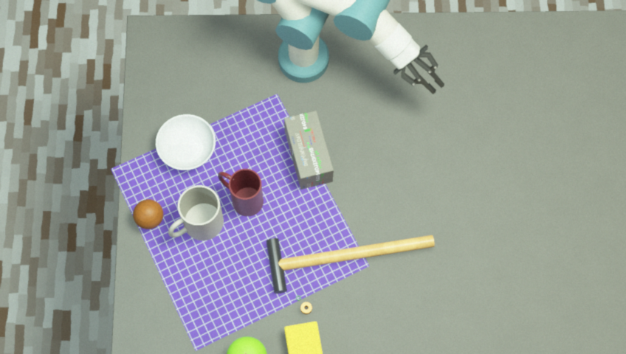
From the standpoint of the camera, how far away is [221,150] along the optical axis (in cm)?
220.6

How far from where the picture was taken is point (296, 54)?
7.173 ft

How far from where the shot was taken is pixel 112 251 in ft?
9.936

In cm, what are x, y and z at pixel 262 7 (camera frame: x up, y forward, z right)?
(54.1, 330.4, -16.1)

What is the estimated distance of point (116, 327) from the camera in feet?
6.812

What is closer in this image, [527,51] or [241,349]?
[241,349]

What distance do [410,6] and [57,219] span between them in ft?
4.201

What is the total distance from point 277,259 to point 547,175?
1.965 feet

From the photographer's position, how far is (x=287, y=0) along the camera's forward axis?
201.1 cm

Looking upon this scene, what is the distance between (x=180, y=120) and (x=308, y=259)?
40.7 cm

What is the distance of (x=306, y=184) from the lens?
2.153 m

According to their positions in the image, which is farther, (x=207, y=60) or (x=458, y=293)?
(x=207, y=60)

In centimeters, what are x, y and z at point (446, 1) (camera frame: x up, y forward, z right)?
(56.0, 331.8, 42.8)

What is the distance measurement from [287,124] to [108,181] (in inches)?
43.68

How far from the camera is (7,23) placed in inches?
128.88

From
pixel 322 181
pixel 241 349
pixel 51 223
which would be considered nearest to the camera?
pixel 241 349

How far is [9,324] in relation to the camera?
295.3 cm
